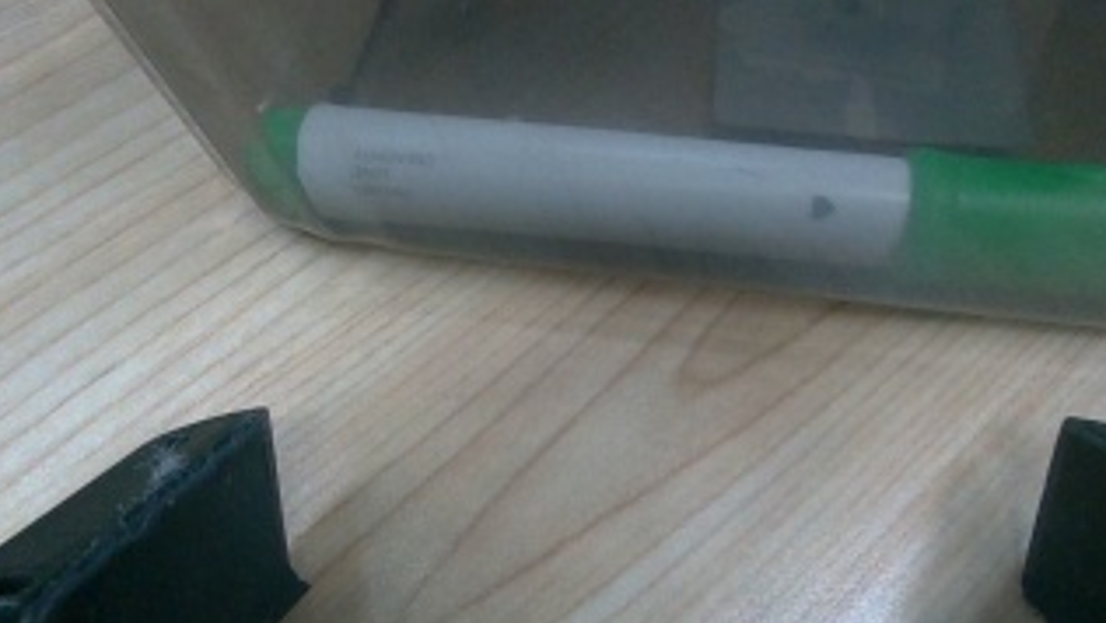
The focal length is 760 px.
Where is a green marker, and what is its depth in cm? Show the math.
Pixel: (953, 218)
Edges: (756, 252), (766, 144)
Apparent span = √((766 - 756)² + (252 - 144)²) = 108 px
True span ≈ 1.4 cm
Depth = focal length · true span / apparent span = 760 · 1.4 / 108 = 9.9 cm
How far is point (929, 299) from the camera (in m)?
0.110
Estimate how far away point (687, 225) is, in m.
0.103
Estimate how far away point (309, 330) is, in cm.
11.2
